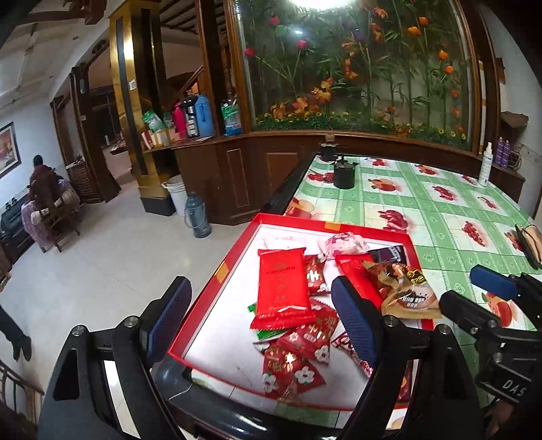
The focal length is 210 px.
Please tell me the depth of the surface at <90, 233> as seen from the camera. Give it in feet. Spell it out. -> seven feet
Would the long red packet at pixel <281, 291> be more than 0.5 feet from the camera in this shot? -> yes
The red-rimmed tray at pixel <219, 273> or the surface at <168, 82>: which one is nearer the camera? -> the red-rimmed tray at pixel <219, 273>
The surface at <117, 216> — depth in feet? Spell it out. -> eight feet
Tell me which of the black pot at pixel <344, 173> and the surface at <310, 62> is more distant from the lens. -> the surface at <310, 62>
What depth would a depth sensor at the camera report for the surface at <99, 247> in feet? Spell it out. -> six feet
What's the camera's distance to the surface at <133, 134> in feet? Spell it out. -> six feet
